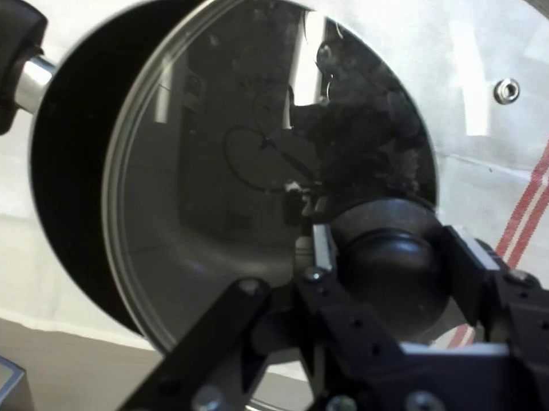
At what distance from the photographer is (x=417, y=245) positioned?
14.0 centimetres

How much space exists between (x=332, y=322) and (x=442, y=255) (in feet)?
0.245

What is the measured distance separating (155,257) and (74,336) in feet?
0.964

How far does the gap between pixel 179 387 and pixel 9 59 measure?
23.8cm

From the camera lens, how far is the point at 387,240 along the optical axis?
141 mm

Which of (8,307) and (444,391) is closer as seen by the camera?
(444,391)

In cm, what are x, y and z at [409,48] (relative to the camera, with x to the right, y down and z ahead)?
(9.3, -10.8, 28.2)

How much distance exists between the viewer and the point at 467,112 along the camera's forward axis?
0.296m

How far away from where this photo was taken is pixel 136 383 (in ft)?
1.521

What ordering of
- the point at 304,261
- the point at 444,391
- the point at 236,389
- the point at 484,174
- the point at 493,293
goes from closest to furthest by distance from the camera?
the point at 444,391
the point at 236,389
the point at 493,293
the point at 304,261
the point at 484,174

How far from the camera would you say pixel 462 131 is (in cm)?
30.2

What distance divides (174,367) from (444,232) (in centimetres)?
11.1

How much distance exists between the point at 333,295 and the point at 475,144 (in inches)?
9.66

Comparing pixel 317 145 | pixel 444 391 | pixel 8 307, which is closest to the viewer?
pixel 444 391

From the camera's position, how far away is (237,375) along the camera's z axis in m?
0.097

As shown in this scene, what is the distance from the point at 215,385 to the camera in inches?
3.40

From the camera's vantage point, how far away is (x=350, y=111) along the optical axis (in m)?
0.185

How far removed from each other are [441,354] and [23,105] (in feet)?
0.866

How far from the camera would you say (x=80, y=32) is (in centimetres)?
32.1

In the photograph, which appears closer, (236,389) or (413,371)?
(413,371)

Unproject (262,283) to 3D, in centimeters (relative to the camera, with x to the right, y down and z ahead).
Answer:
(-0.3, 2.2, 11.9)

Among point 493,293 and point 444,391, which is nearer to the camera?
point 444,391

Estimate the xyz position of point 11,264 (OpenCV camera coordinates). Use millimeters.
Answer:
(-249, 56, 421)
